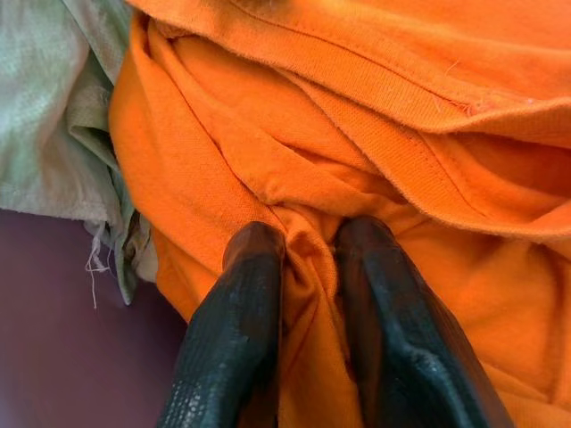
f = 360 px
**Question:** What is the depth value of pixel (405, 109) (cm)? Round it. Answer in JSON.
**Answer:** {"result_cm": 9}

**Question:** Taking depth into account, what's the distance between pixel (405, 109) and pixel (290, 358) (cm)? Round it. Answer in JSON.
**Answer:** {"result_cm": 6}

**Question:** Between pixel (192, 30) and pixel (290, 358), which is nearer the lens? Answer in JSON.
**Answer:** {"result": "pixel (290, 358)"}

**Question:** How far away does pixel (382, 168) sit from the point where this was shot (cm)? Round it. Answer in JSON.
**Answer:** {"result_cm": 9}

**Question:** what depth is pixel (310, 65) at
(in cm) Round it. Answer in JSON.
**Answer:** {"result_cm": 9}

